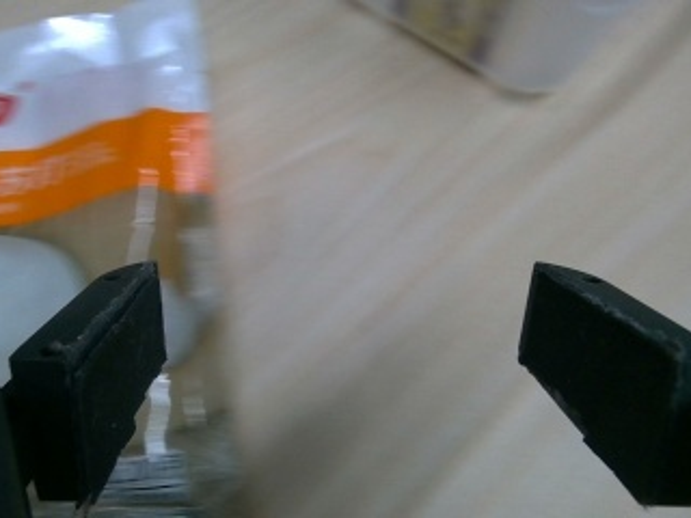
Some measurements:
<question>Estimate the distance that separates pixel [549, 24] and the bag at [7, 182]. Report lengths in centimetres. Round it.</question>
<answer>approx. 22 centimetres</answer>
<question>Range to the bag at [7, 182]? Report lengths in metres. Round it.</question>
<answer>approx. 0.17 metres</answer>
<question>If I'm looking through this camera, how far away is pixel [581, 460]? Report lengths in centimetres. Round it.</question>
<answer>approx. 15 centimetres</answer>
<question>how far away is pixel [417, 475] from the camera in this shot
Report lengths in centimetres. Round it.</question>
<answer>approx. 15 centimetres</answer>
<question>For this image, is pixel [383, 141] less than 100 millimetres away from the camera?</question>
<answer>no</answer>
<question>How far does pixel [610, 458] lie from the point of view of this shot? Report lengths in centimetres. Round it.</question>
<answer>approx. 8 centimetres</answer>
